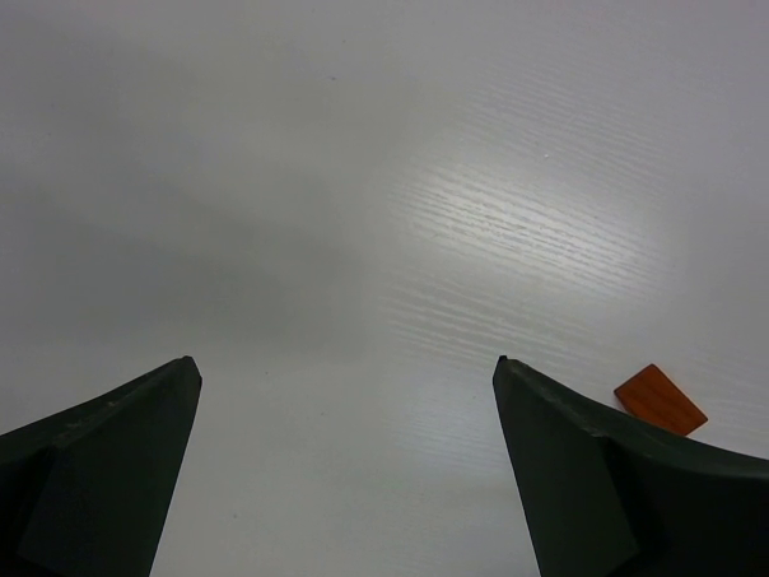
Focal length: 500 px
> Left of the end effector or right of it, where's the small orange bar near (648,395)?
Right.
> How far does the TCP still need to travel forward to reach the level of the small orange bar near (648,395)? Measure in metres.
0.066m.
